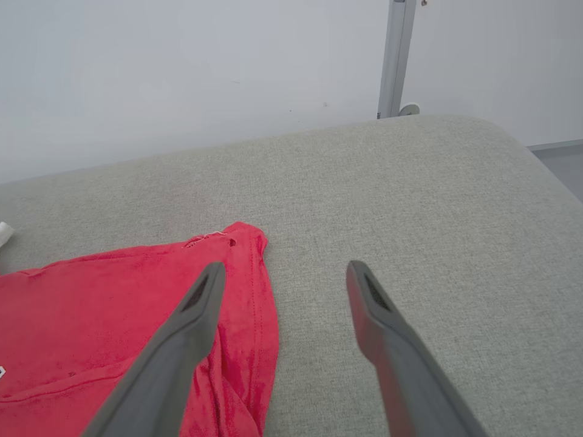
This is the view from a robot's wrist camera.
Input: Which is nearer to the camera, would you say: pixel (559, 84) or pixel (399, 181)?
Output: pixel (399, 181)
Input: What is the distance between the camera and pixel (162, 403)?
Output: 5.9 cm
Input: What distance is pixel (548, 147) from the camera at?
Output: 84.0 cm
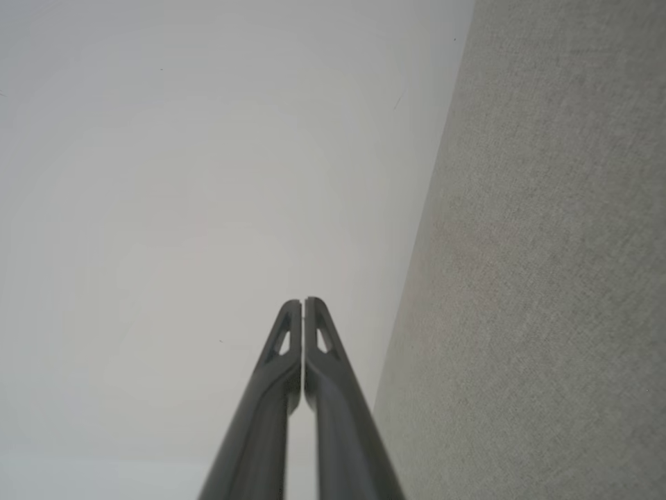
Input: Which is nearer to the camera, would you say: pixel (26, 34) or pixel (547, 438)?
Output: pixel (547, 438)
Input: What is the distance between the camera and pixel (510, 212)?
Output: 23.3 cm
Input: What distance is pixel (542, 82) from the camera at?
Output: 21.1 cm
